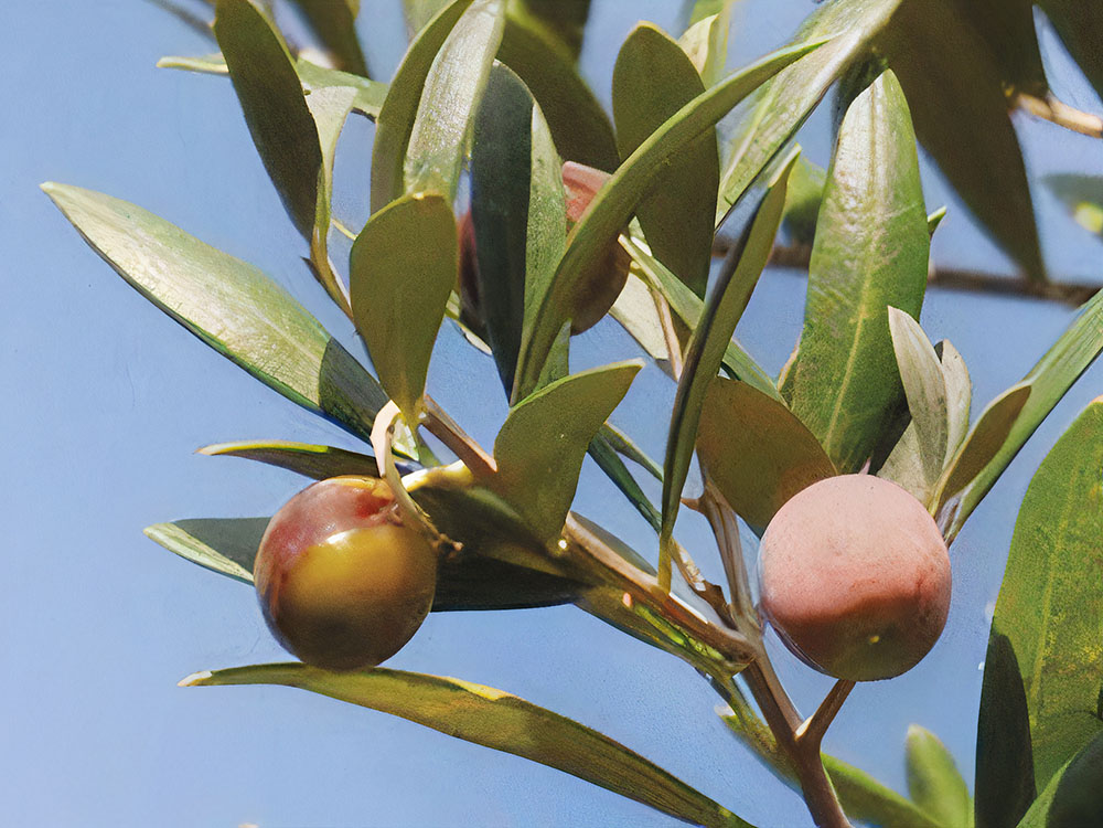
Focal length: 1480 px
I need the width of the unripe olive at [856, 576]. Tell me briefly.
About 18 millimeters across.
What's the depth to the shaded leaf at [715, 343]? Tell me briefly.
Around 131 millimeters.
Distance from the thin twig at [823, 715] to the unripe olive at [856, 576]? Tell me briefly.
Looks like 25 millimeters.
